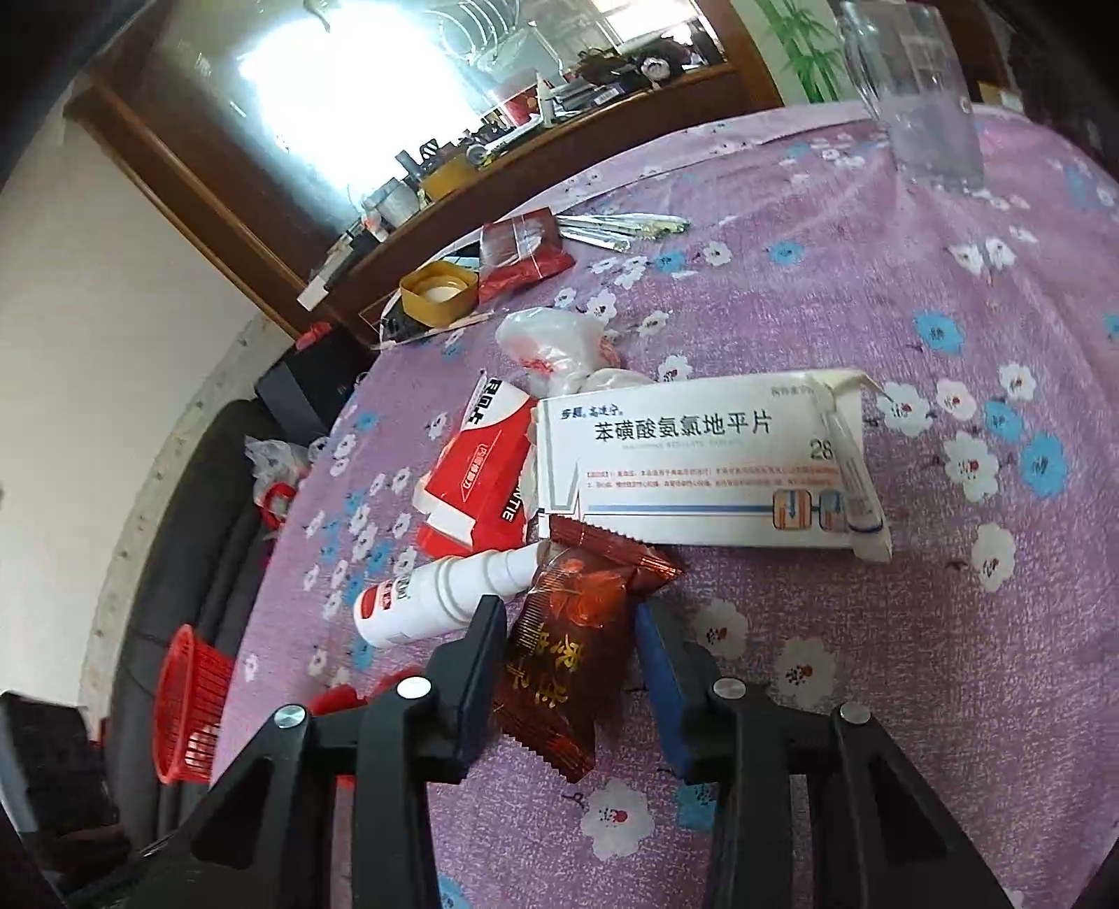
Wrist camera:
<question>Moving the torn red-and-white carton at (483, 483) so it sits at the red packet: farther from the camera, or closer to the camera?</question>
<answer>Farther</answer>
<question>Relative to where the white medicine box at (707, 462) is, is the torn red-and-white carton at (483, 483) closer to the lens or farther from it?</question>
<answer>Farther</answer>
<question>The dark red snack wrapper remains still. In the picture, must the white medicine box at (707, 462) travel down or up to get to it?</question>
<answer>Down</answer>
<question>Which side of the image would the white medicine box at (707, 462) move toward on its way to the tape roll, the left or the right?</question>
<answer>Left</answer>
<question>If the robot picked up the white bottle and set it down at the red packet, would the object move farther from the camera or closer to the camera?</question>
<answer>Farther</answer>
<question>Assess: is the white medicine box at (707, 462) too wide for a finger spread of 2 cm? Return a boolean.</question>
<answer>True</answer>
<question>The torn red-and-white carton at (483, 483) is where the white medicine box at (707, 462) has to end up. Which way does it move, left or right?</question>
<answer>Left</answer>
